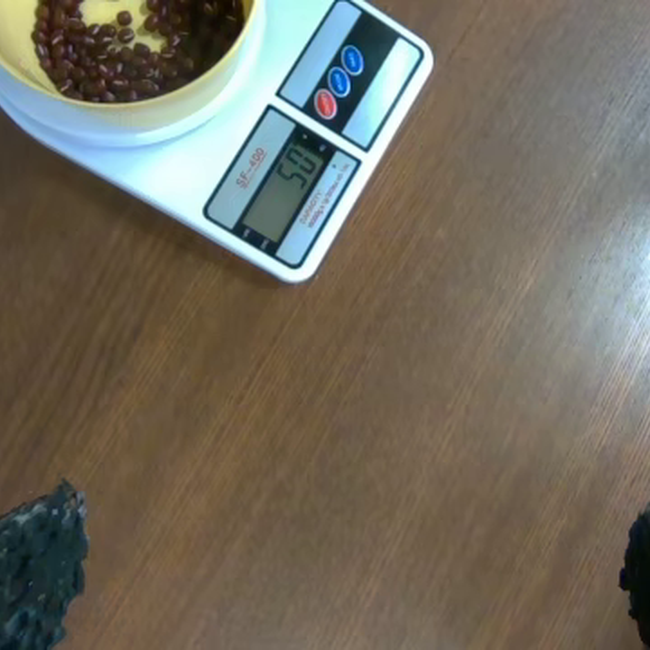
[request] Camera view: the bowl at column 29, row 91 left or right of the gripper?
[reply] Left
[request] Does pointing the jaws straight at the bowl require an upward or a downward shift in the gripper camera image?
[reply] Up
[request] What offset, measured in the gripper's frame, separates the fingertips from the scale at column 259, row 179?
[reply] 54 mm left; 8 mm up; 228 mm forward
